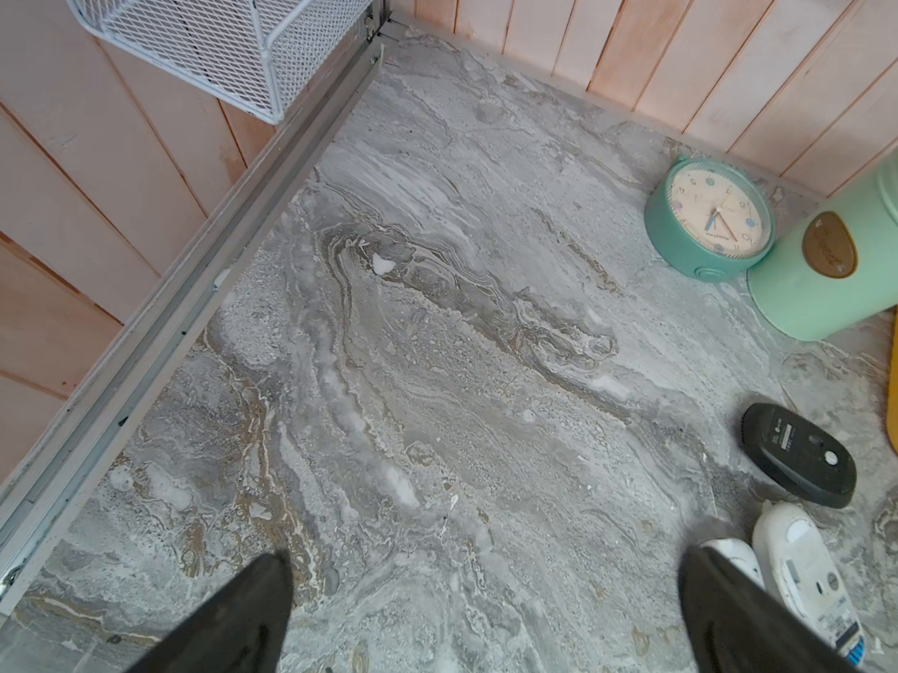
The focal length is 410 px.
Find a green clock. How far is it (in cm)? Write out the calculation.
Position in the image: (710, 219)
Edge pixels: (662, 181), (756, 261)
Size in the image = √((756 − 662)² + (261 − 181)²) = 123 px
Actual size ≈ 11.4 cm
Depth = focal length × actual size ÷ size in the image = 410 × 11.4 ÷ 123 = 38.0 cm
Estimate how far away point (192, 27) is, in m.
0.256
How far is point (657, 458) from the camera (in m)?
0.344
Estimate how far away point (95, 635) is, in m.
0.244
